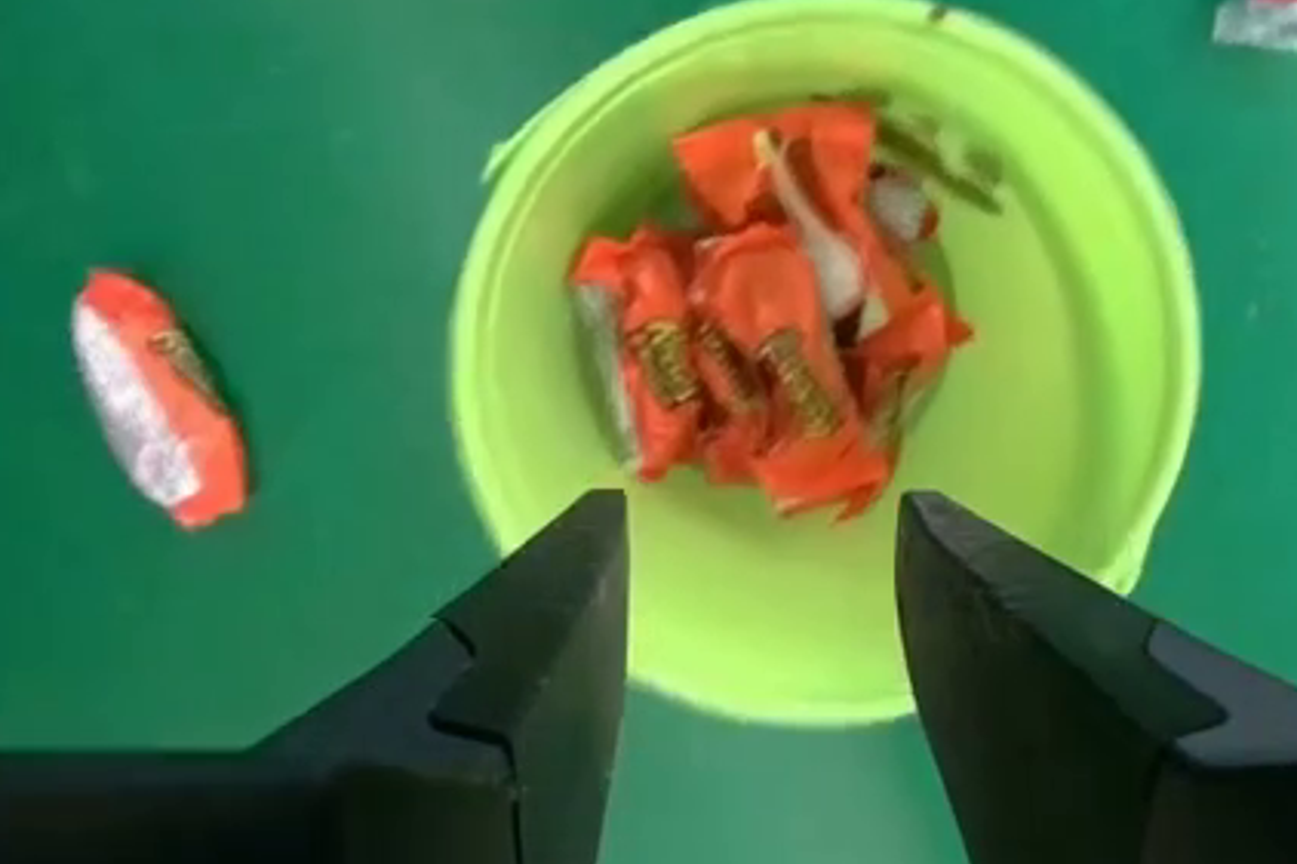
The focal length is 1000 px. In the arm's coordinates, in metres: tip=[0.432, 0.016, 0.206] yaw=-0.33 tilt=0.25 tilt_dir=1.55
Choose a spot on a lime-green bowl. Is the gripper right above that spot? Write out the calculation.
Lime-green bowl: at (1114, 416)
Where the gripper would land: (780, 379)
Gap right in the image ~ 0.071 m
Gap up in the image ~ -0.002 m
Image right, in the arm's axes = (cos(yaw), sin(yaw)) = (cos(-0.33), sin(-0.33)) = (0.946, -0.324)
Image up, in the arm's axes = (-sin(yaw), cos(yaw)) = (0.324, 0.946)
Move = gap right * image right + gap up * image up = 0.071 * (0.946, -0.324) + (-0.002) * (0.324, 0.946) = (0.067, -0.025) m
New position = tip + move = (0.432, 0.016) + (0.067, -0.025) = (0.499, -0.009) m
Length of the move = sqrt(0.067**2 + (-0.025)**2) = 0.072 m
Lined up (within 0.02 m)? 0.072 >= 0.02, so no
